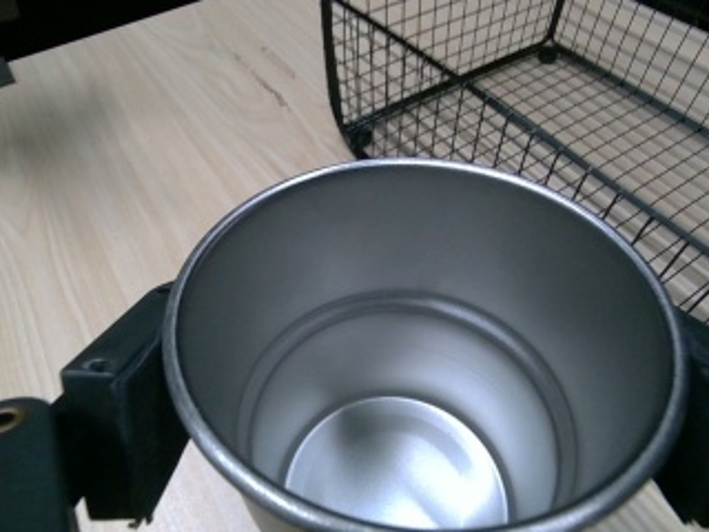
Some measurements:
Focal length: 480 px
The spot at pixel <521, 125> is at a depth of 185 mm.
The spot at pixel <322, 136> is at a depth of 340 mm.
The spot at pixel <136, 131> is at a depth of 351 mm.
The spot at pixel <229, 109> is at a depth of 363 mm.
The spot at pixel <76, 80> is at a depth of 394 mm.
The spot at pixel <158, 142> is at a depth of 342 mm.
